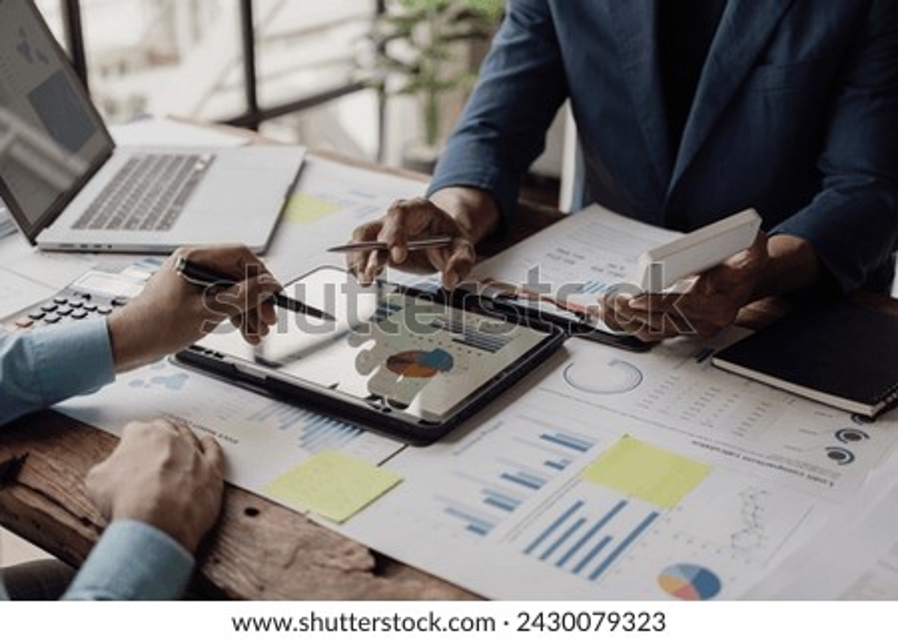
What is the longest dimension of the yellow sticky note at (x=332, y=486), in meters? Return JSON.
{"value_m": 0.09}

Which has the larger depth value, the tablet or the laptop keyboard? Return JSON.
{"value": "laptop keyboard"}

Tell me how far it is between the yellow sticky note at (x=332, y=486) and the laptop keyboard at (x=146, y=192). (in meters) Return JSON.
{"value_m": 0.54}

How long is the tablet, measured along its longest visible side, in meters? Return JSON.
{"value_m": 0.27}

